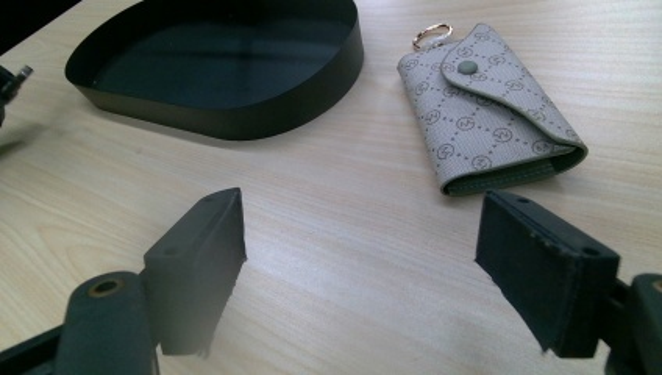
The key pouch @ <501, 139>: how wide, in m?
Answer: Approximately 0.061 m
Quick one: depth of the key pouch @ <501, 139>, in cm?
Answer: Approximately 15.9 cm
